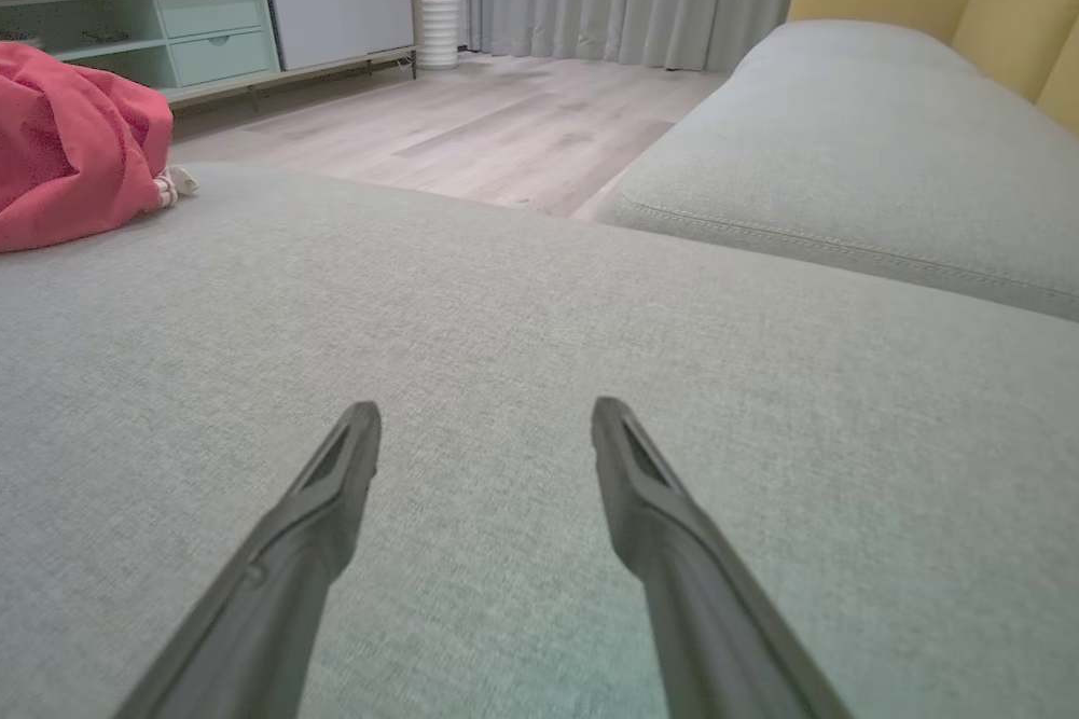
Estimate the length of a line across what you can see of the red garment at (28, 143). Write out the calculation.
True size ≈ 12.8 cm
Endpoints: (2, 251), (50, 56)
Size in the image = √((50 − 2)² + (251 − 56)²) = 201 px
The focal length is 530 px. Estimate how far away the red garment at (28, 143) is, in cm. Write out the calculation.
Depth = focal length × true size ÷ size in the image = 530 × 12.8 ÷ 201 = 33.8 cm
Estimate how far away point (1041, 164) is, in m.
0.52
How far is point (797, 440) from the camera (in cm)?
18.7
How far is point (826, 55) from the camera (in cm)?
111.0
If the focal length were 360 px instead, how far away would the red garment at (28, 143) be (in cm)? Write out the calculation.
Depth = focal length × true size ÷ size in the image = 360 × 12.8 ÷ 201 = 22.9 cm
